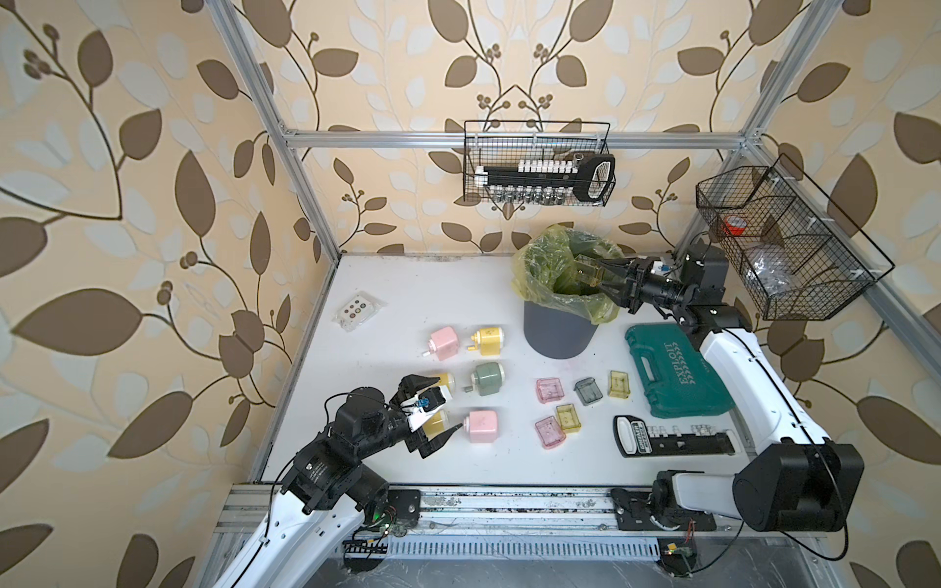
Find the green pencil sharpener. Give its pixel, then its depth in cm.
(487, 378), 86.6 cm
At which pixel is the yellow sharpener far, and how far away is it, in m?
(487, 341), 0.944 m
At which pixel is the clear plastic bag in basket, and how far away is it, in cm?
(773, 272), 71.2 cm
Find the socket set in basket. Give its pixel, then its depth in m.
(591, 178), 0.850 m
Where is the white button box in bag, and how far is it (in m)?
(359, 307), 1.051 m
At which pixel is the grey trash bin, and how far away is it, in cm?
(551, 336), 100.2 cm
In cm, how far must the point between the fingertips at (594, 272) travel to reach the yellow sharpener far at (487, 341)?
34.1
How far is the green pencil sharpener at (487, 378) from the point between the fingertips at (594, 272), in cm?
35.3
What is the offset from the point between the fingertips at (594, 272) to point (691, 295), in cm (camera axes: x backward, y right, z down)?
14.7, 11.7, 4.6
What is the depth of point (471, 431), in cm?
79.6
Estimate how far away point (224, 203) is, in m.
0.75
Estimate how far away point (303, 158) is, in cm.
99.7
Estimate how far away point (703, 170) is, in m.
1.01
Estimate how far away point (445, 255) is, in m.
1.23
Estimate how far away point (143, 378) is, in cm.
58.3
